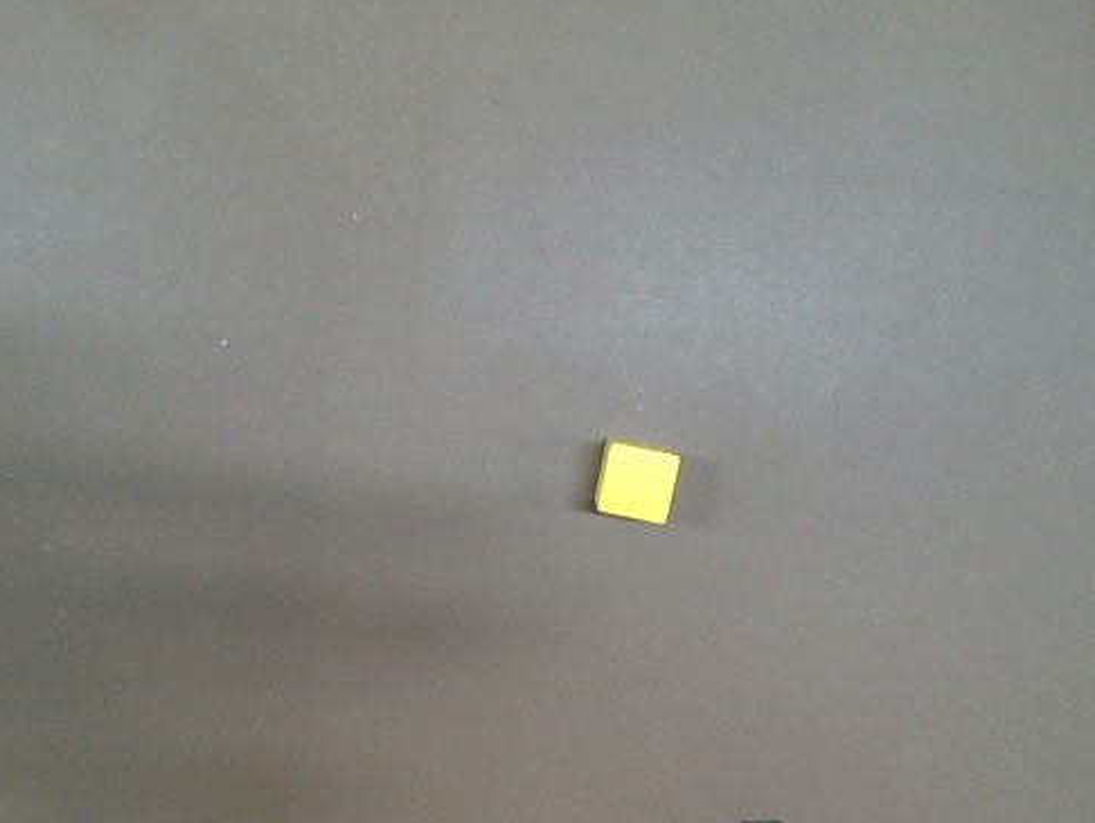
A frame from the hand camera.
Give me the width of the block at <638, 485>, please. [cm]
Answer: 5.4
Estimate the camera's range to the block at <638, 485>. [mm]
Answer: 618
